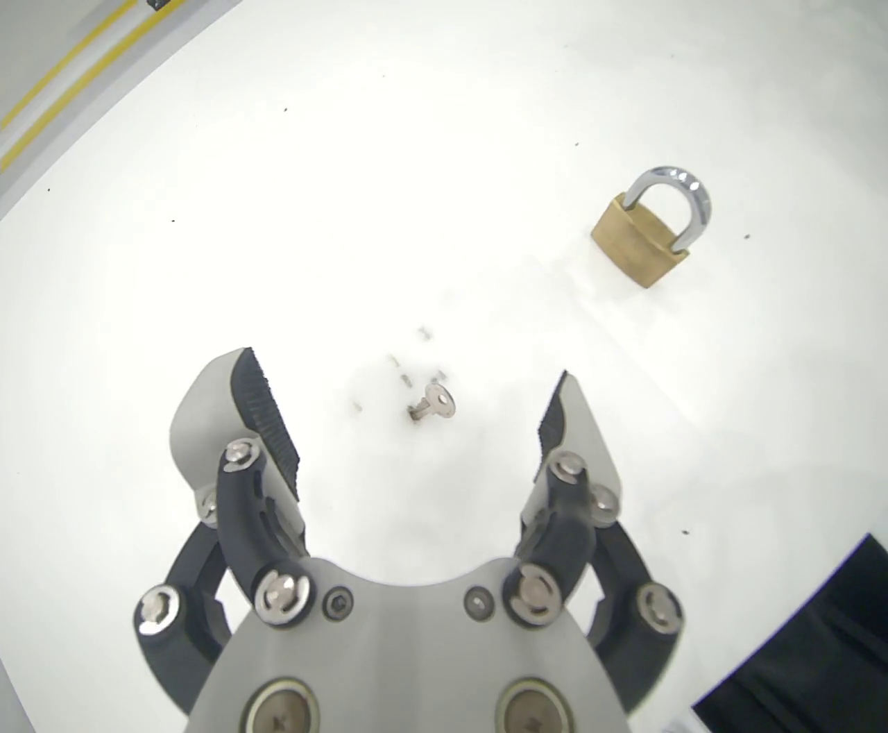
The padlock at 630,232 has a depth from the camera of 162 mm.
The width across the padlock at 630,232 works out to 57 mm.
